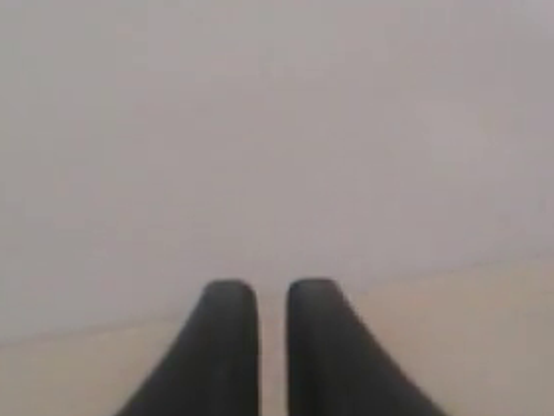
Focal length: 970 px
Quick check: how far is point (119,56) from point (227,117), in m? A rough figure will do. 0.09 m
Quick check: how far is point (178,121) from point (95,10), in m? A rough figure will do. 0.09 m
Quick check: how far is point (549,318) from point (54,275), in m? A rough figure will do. 0.34 m
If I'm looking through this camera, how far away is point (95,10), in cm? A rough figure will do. 64 cm
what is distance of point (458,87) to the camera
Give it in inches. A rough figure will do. 27 in
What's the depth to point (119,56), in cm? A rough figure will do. 65 cm
